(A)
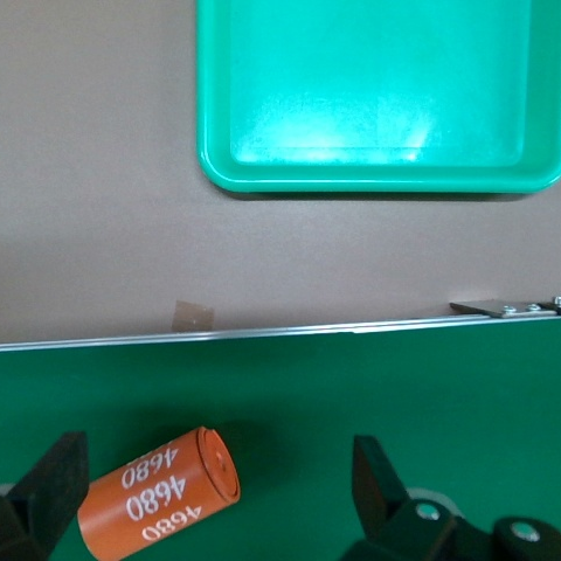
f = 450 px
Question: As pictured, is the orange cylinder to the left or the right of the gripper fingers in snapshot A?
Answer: left

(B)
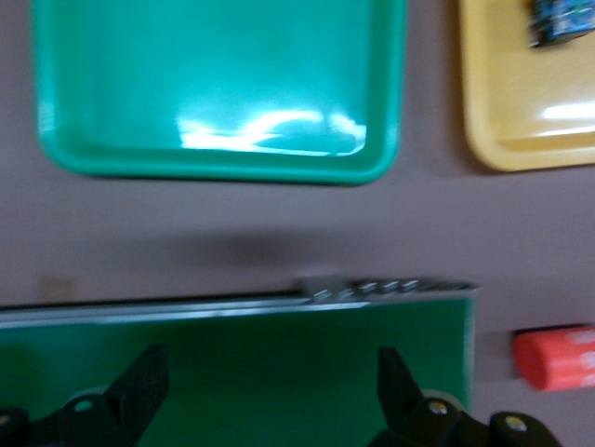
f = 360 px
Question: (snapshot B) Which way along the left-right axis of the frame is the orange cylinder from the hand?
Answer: right

